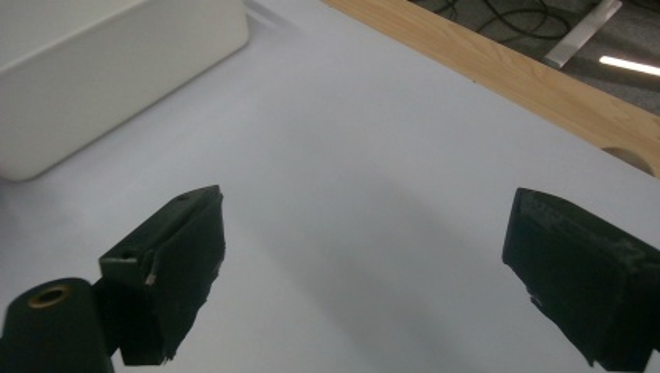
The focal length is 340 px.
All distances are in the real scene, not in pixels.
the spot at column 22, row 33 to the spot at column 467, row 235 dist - 414 mm
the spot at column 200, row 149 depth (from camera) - 307 mm
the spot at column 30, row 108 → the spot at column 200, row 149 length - 124 mm
